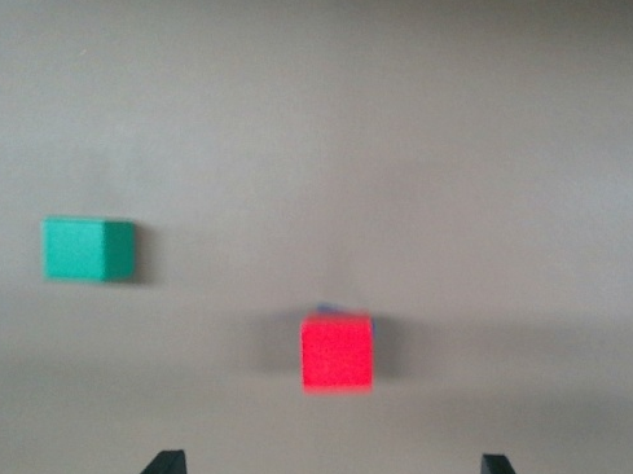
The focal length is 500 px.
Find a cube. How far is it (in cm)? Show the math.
Position in the image: (86, 249)
Endpoints: (87, 280), (89, 217)
Size in pixels = sqrt((89 - 87)^2 + (280 - 217)^2) = 63 px
Real size ≈ 4.8 cm
Distance = focal length * real size / size in pixels = 500 * 4.8 / 63 = 38.1 cm
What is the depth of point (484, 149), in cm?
42.6
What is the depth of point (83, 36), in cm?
41.6
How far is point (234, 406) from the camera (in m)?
0.448
